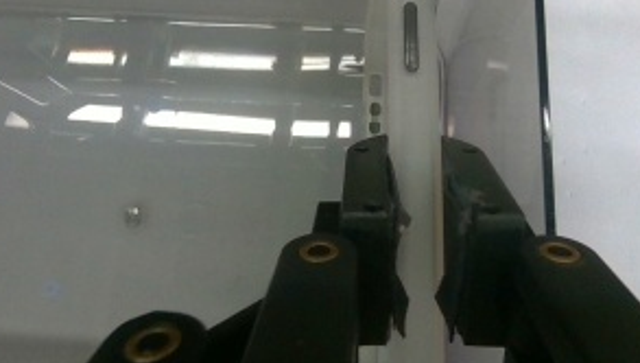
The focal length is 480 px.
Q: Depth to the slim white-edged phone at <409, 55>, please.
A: about 0.08 m
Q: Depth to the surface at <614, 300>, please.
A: about 0.06 m
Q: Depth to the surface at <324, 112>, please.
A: about 0.18 m
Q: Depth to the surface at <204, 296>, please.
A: about 0.17 m
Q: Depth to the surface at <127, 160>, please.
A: about 0.19 m
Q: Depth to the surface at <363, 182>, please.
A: about 0.09 m
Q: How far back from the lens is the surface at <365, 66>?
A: about 0.19 m
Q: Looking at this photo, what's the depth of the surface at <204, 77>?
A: about 0.19 m
